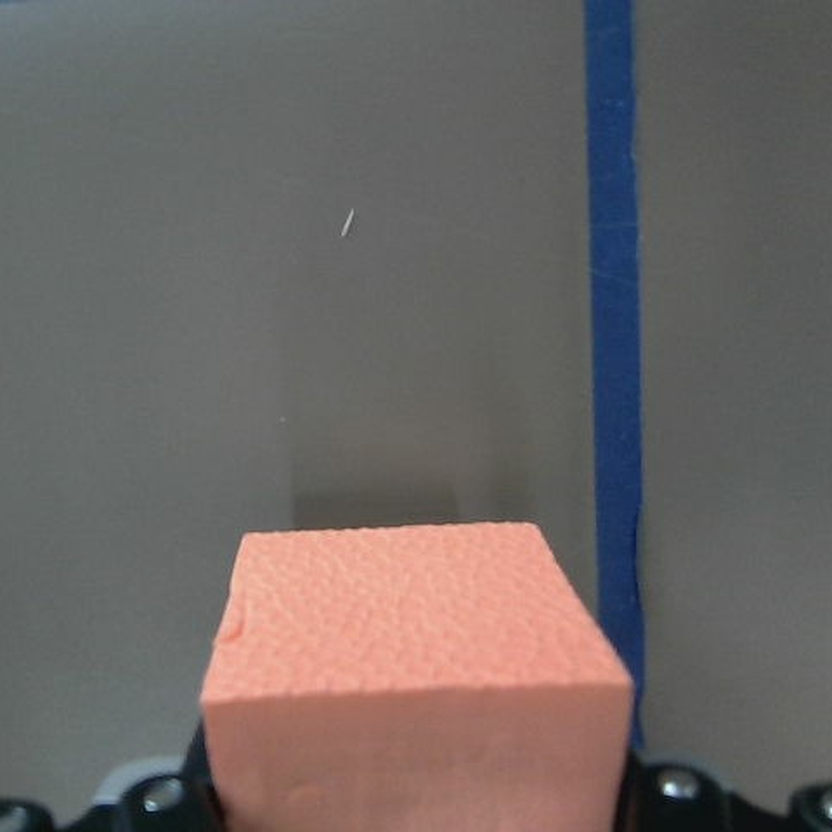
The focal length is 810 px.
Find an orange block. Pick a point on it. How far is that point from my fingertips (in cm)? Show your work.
Where the fingertips would meet: pixel (394, 708), depth ≈ 16.0 cm
Orange block: pixel (413, 676), depth ≈ 10.9 cm
Forward = object depth - fingertip depth = 10.9 - 16.0 = -5.1 cm
Right of the fingertips ≈ -0.1 cm
Down from the fingertips ≈ -2.3 cm
Straight-line distance = √(forward² + right² + down²) = √((-5.1)² + (-0.1)² + (-2.3)²) = 5.6 cm
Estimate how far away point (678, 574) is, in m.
0.175
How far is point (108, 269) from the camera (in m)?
0.179
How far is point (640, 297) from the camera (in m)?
0.168
